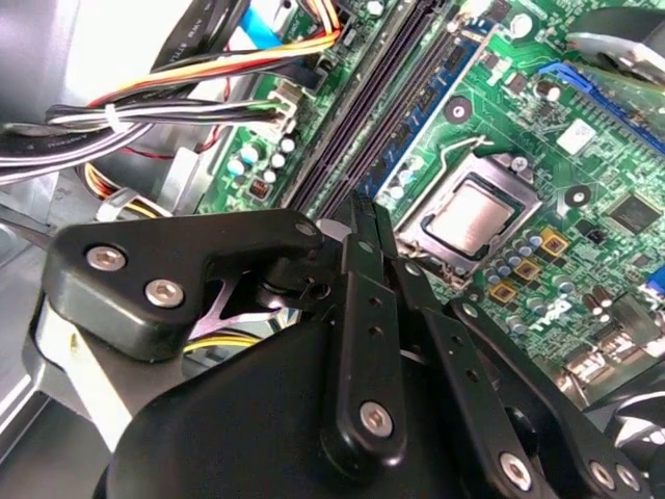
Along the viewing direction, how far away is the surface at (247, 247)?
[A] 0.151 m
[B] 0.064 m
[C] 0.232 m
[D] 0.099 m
D
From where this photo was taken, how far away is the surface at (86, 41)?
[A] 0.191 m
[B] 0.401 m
A
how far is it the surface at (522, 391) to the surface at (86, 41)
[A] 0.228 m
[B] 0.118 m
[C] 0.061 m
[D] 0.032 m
A
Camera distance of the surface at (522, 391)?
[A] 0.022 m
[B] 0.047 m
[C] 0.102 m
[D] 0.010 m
C
